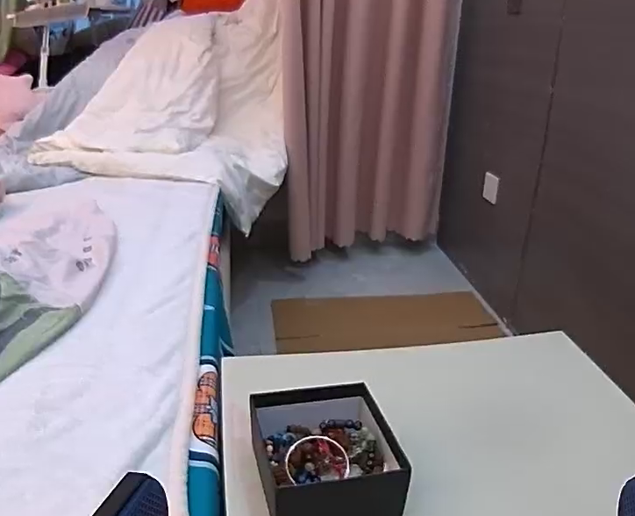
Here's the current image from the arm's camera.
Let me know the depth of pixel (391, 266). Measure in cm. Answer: Approximately 199.6 cm.
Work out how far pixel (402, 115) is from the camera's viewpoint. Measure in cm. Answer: Approximately 191.4 cm.
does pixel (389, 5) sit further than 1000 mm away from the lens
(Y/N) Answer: Y.
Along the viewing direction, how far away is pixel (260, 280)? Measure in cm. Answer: Approximately 185.3 cm.
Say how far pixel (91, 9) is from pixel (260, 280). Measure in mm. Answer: Approximately 1381 mm.
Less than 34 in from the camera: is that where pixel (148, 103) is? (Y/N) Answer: N.
